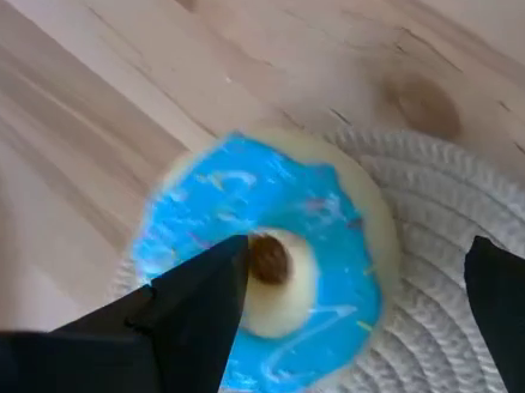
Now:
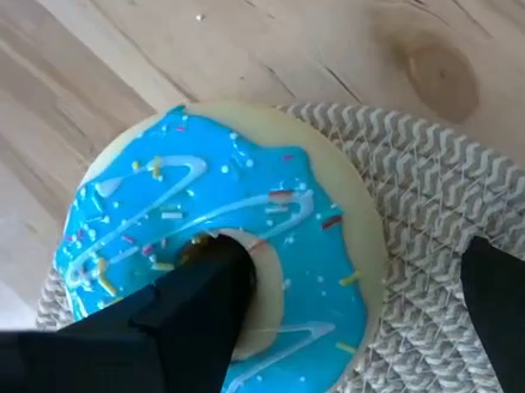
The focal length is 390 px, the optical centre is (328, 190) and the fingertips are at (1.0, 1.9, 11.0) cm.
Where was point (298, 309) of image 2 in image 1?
[327, 293]
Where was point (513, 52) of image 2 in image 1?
[485, 85]
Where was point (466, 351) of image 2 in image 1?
[470, 333]
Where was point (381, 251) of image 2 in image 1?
[395, 247]
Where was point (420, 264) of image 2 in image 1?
[428, 257]
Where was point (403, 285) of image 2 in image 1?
[414, 276]
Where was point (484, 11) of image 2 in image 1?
[458, 54]
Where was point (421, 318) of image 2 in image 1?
[431, 304]
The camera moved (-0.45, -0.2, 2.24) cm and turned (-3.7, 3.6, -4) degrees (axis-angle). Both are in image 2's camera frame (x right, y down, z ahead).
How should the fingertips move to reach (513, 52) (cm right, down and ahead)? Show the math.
Match in image 1: (485, 85)
Lens distortion: small
Corrected for the turn = (485, 85) rotated by (3.7, -3.6, 4) degrees = (468, 71)
Shift in x = 468 − 513 = -45 px
Pixels from centre = 468 − 328 = 140 px
Depth = (focal length × move right − pixels from centre × move ahead) ÷ shift = (390 × (-0.45) − 140 × 2.24) ÷ (-45) = (-175.5 − 313.6) ÷ (-45) = -489.1 ÷ (-45) = 10.9 cm
Right of the camera = (x − centre x) × depth ÷ focal length = (513 − 328) × 10.9 ÷ 390 = 5.2 cm
Down from the camera = (y − centre y) × depth ÷ focal length = (52 − 190) × 10.9 ÷ 390 = -3.9 cm
Offset = (right, down, depth) − fingertips = (5.2, -3.9, 10.9) − (1.0, 1.9, 11.0) = (4.2, -5.8, -0.1) cm
Would the fingertips close on that exact spot? no
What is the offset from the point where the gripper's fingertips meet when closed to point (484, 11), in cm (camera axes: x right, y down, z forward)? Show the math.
Match in image 1: (458, 54)
Lens distortion: small
Corrected for the turn = (458, 54) rotated by (3.7, -3.6, 4) degrees = (444, 37)
Shift in x = 444 − 484 = -40 px
Pixels from centre = 444 − 328 = 116 px
Depth = (focal length × move right − pixels from centre × move ahead) ÷ shift = (390 × (-0.45) − 116 × 2.24) ÷ (-40) = (-175.5 − 259.84) ÷ (-40) = -435.34 ÷ (-40) = 10.9 cm
Right of the camera = (x − centre x) × depth ÷ focal length = (484 − 328) × 10.9 ÷ 390 = 4.4 cm
Down from the camera = (y − centre y) × depth ÷ focal length = (11 − 190) × 10.9 ÷ 390 = -5.0 cm
Offset = (right, down, depth) − fingertips = (4.4, -5.0, 10.9) − (1.0, 1.9, 11.0) = (3.4, -6.9, -0.1) cm
Would the fingertips close on that exact spot? no
